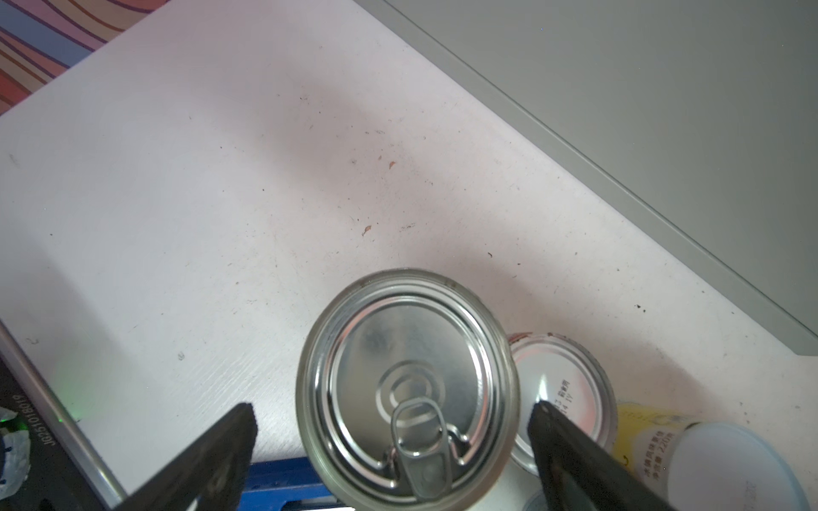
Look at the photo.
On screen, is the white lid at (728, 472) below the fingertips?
Yes.
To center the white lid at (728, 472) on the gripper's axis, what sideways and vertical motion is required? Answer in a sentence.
The sideways and vertical offset from the gripper's axis to the white lid at (728, 472) is 0.175 meters to the right and 0.073 meters down.
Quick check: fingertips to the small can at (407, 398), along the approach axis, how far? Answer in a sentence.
Projected onto the approach axis, the distance from the fingertips to the small can at (407, 398) comes to 0.015 meters.
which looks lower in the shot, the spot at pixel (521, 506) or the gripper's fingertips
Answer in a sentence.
In the shot, the spot at pixel (521, 506) appears lower than the gripper's fingertips.
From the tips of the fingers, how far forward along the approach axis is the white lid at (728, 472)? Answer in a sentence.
The along-axis distance from the fingertips to the white lid at (728, 472) works out to 0.022 meters.
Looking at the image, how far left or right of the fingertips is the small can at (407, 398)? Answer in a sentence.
To be in line with the small can at (407, 398), the fingertips should slide 0.007 meters to the right.
